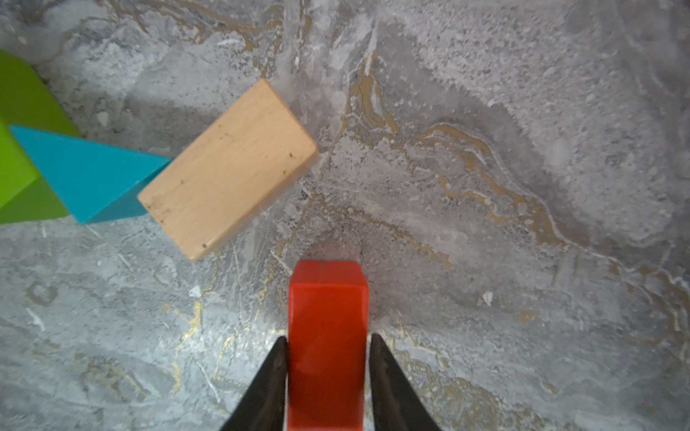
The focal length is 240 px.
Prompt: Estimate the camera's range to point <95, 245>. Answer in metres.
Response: 0.12

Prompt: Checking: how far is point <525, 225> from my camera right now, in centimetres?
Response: 12

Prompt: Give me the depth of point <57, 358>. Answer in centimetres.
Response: 12

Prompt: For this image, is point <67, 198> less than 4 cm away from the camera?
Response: No.

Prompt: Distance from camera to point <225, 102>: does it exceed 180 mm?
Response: No.

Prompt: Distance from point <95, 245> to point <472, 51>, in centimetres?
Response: 20

